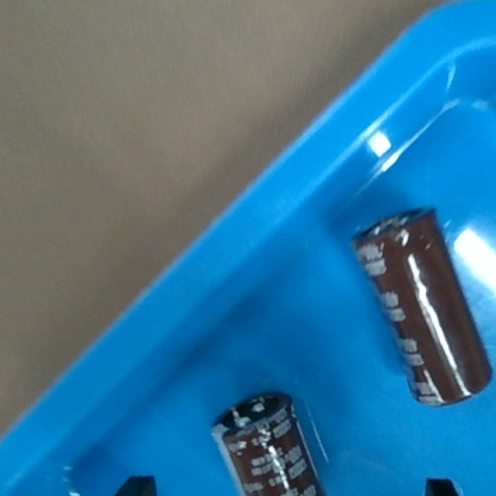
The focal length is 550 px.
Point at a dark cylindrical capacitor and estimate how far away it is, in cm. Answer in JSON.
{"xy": [401, 251], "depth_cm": 16.5}
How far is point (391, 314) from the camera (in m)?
0.174
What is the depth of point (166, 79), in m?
0.181
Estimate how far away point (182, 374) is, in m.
0.204
